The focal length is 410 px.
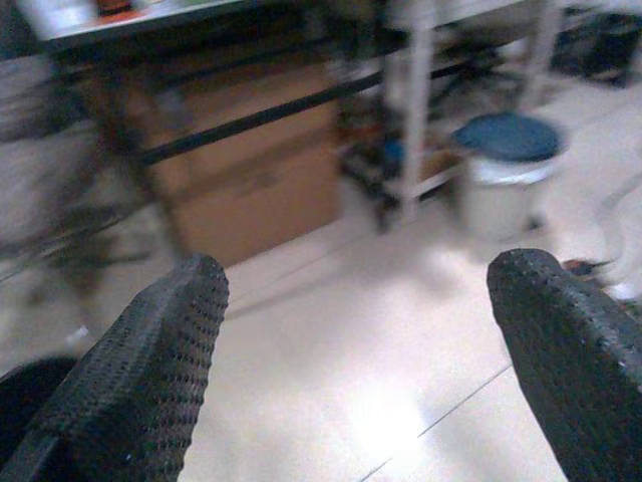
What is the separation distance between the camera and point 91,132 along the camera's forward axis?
0.999 m

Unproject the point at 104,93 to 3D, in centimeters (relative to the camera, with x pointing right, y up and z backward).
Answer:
(-42.3, 28.4, -78.0)

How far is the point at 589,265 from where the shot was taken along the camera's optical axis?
100.7cm

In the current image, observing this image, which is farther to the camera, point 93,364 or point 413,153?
point 413,153

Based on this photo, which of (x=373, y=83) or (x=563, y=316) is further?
(x=373, y=83)

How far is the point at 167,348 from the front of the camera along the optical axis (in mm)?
67

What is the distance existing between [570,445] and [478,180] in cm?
103.6

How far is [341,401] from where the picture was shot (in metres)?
0.866

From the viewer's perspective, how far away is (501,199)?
3.373 ft

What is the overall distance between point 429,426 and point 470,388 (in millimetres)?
121

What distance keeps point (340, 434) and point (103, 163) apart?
0.843 m

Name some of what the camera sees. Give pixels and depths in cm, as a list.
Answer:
- blue-lidded bin [507,166]: 97.7 cm

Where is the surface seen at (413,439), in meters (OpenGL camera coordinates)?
(0.178, -0.391, -0.796)

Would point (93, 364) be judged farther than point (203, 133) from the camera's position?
No

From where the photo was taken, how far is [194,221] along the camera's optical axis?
1063 mm

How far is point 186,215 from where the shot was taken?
1.042 metres

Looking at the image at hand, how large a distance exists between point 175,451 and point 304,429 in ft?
2.780

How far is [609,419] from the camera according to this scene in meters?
0.060
